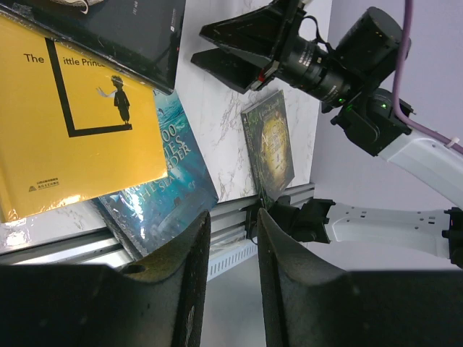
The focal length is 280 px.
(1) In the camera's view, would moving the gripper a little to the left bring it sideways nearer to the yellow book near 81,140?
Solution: yes
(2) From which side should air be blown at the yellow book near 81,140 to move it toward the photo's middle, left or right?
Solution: left
